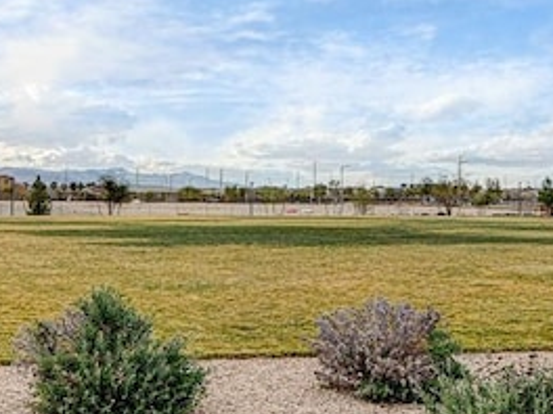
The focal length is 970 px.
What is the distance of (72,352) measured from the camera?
909 centimetres

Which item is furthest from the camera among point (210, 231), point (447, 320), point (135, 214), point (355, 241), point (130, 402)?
point (135, 214)

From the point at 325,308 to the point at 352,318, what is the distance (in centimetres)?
740

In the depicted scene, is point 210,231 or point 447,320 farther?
point 210,231

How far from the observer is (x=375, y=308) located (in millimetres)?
10501

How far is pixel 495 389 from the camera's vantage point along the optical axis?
7148mm

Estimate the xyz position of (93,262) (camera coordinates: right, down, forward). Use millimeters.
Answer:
(-5143, 1563, 27276)

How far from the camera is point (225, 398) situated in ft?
32.9

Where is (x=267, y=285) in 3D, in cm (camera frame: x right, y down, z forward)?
(-21, 174, 2149)

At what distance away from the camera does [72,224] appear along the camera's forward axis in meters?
51.1

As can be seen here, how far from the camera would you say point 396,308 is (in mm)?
10726

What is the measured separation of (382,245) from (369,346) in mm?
25718

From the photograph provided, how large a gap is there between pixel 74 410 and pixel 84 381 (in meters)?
0.28

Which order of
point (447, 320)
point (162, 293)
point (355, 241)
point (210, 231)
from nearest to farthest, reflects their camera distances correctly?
point (447, 320) → point (162, 293) → point (355, 241) → point (210, 231)

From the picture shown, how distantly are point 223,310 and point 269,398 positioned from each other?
7.48 metres

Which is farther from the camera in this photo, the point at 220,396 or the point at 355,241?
the point at 355,241

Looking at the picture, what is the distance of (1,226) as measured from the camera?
47.8m

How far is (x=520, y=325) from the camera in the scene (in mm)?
16305

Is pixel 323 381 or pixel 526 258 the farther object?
pixel 526 258

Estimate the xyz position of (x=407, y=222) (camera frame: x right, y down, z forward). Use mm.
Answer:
(8255, 1000, 60939)

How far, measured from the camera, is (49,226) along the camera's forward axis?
48840mm

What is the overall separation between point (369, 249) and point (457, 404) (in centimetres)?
2606

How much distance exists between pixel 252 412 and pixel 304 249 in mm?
23511
